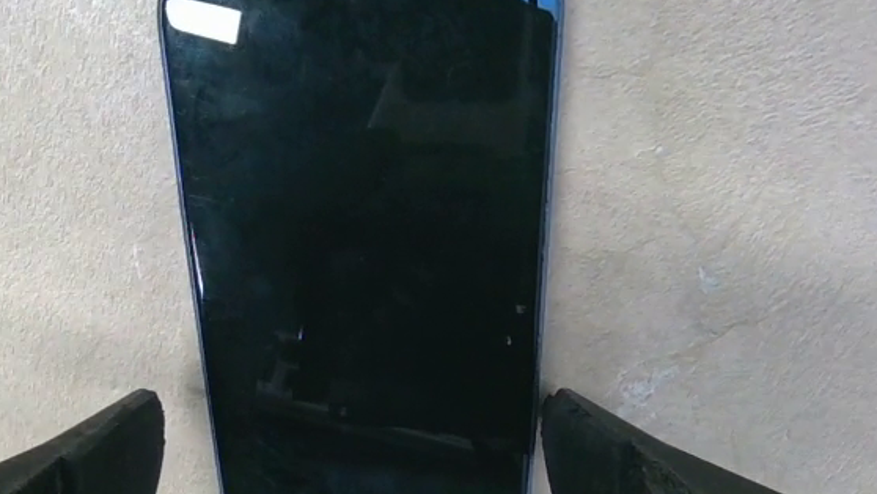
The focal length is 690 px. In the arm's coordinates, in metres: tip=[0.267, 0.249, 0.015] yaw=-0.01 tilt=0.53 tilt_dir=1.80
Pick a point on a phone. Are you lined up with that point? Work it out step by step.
Phone: pixel (363, 55)
Going straight down, the gripper lands at: (353, 402)
Gap right in the image ≈ 0.003 m
Gap up in the image ≈ 0.071 m
Image right, in the arm's axes = (cos(yaw), sin(yaw)) = (cos(-0.01), sin(-0.01)) = (1.000, -0.010)
Image up, in the arm's axes = (-sin(yaw), cos(yaw)) = (0.010, 1.000)
Move = gap right × image right + gap up × image up = 0.003 × (1.000, -0.010) + 0.071 × (0.010, 1.000) = (0.004, 0.071) m
Target = tip + move = (0.267, 0.249) + (0.004, 0.071) = (0.271, 0.320) m
Length of the move = √(0.004² + 0.071²) = 0.071 m
Lined up (within 0.02 m)? 0.071 ≥ 0.02, so no
